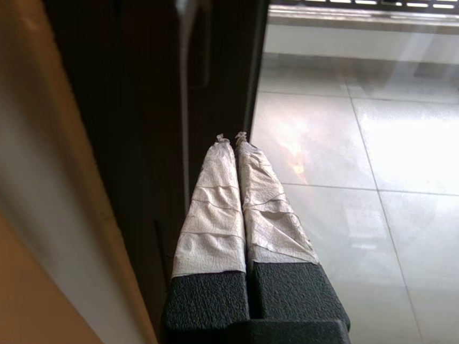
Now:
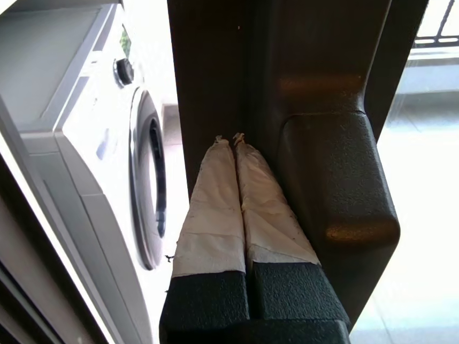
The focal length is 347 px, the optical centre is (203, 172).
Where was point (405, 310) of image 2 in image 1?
[425, 282]
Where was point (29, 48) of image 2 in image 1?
out of view
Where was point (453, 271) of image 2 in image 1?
out of view
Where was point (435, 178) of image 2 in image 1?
out of view
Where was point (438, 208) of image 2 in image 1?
out of view
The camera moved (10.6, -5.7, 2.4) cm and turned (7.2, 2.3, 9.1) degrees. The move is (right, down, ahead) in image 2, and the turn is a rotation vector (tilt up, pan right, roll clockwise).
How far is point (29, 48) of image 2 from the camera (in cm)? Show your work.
Same point in image 1: out of view, so can't triangulate
Estimated depth ≈ 65.6 cm
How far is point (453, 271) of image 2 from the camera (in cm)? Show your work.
Same point in image 1: out of view, so can't triangulate
Estimated depth ≈ 123.3 cm
